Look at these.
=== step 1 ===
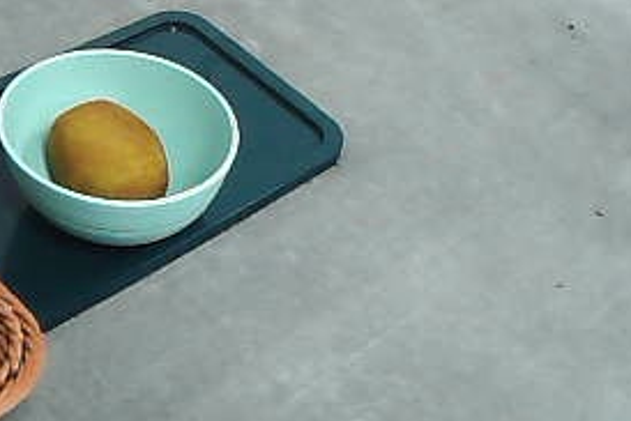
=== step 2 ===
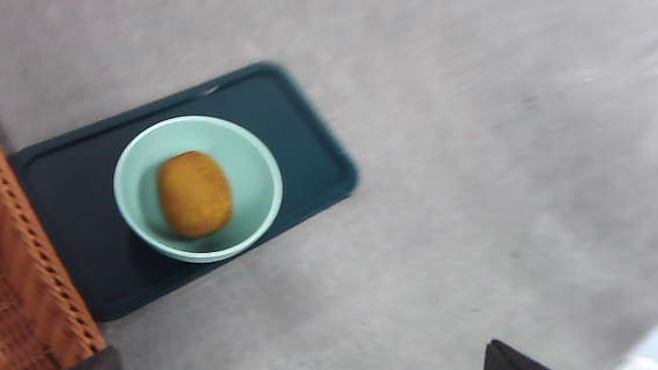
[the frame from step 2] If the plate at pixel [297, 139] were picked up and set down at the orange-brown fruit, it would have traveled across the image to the left.
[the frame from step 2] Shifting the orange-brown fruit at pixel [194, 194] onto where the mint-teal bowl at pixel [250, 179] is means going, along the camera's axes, 3.9 centimetres right, 1.5 centimetres up and 3.6 centimetres forward.
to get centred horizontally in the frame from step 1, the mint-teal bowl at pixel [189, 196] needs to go right.
